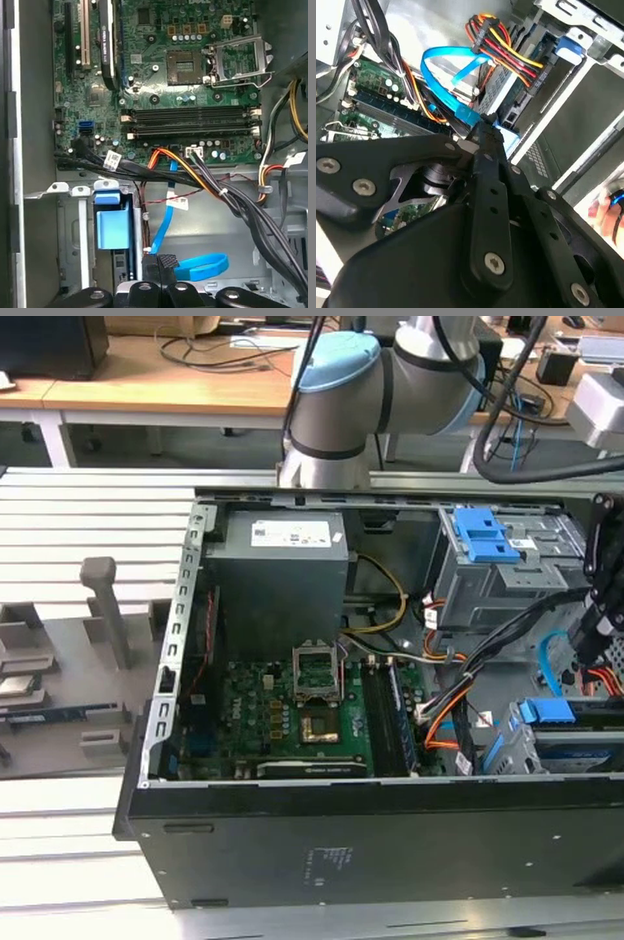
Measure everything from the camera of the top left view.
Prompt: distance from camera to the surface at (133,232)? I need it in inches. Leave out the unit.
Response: 8.3

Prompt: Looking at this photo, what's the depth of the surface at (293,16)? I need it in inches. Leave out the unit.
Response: 11.1

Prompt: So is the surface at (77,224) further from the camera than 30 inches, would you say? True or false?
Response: False.

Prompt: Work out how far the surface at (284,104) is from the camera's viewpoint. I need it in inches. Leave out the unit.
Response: 14.2

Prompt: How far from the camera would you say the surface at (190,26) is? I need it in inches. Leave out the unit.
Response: 14.0

